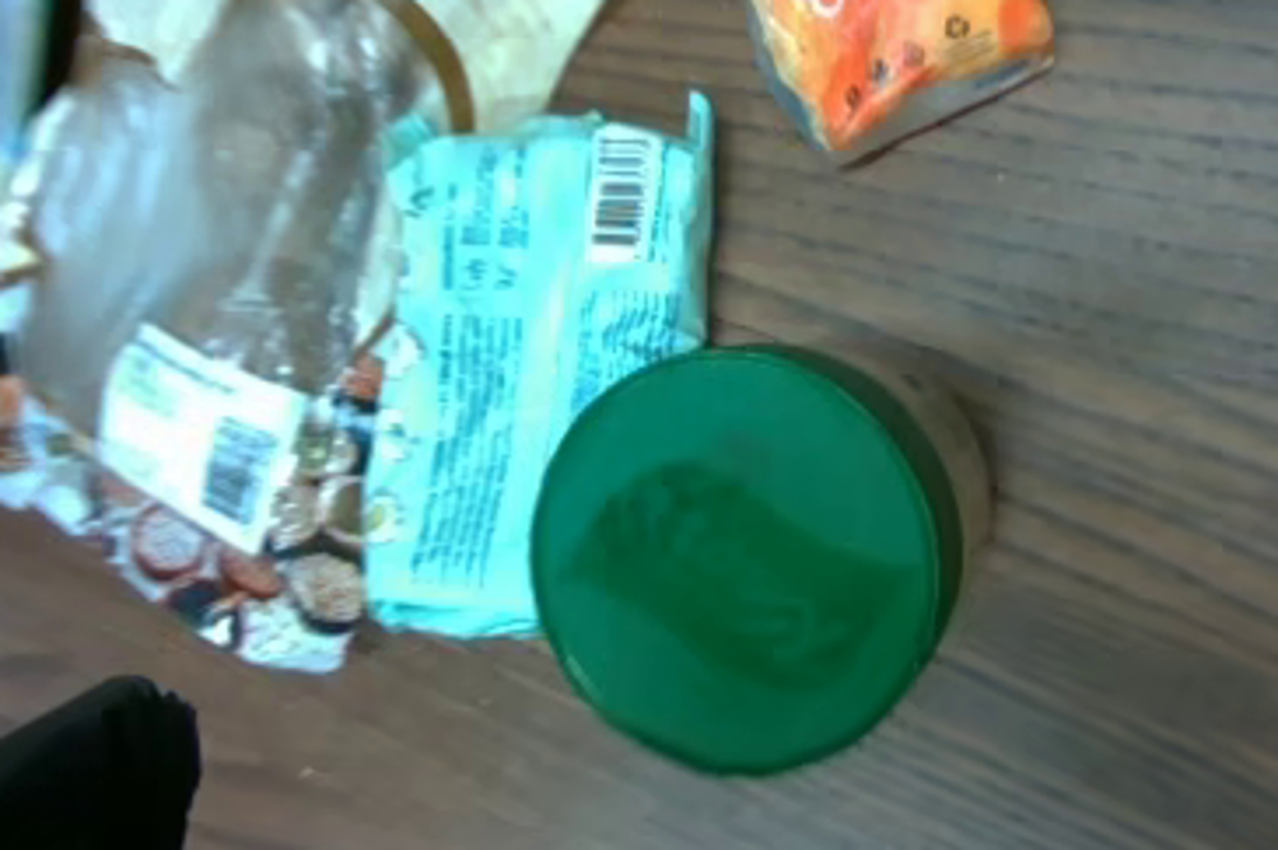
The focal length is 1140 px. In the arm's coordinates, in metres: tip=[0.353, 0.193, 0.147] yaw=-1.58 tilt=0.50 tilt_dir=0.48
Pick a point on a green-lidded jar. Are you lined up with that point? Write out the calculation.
Green-lidded jar: at (744, 554)
Where the gripper would land: (891, 570)
Offset right in the picture ≈ -0.023 m
Offset up in the picture ≈ 0.001 m
Picture right, in the arm's axes = (cos(yaw), sin(yaw)) = (cos(-1.58), sin(-1.58)) = (-0.009, -1.000)
Picture up, in the arm's axes = (-sin(yaw), cos(yaw)) = (1.000, -0.009)
Move = offset right × picture right + offset up × picture up = -0.023 × (-0.009, -1.000) + 0.001 × (1.000, -0.009) = (0.001, 0.023) m
New position = tip + move = (0.353, 0.193) + (0.001, 0.023) = (0.354, 0.216) m
Distance to move = √(0.001² + 0.023²) = 0.023 m
Lined up (within 0.02 m)? 0.023 ≥ 0.02, so no
